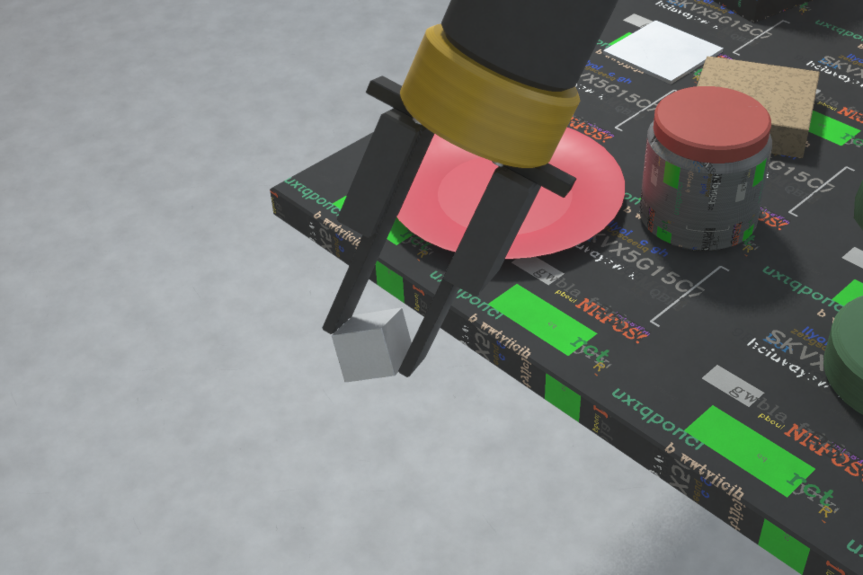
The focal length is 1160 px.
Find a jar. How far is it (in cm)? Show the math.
Pixel: (706, 168)
Edge pixels: (697, 250), (715, 86)
Apparent size = sqrt((715 - 697)^2 + (250 - 86)^2) = 165 px
True size ≈ 12.2 cm
Depth = focal length * true size / apparent size = 1160 * 12.2 / 165 = 85.8 cm
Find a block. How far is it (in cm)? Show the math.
Pixel: (372, 344)
Edge pixels: (336, 351), (410, 339)
Apparent size = sqrt((410 - 336)^2 + (351 - 339)^2) = 75 px
True size ≈ 3.3 cm
Depth = focal length * true size / apparent size = 1160 * 3.3 / 75 = 51.0 cm
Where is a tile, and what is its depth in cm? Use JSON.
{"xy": [662, 51], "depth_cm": 108.0}
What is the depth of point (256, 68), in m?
2.610
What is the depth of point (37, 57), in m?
2.679
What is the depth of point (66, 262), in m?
2.114
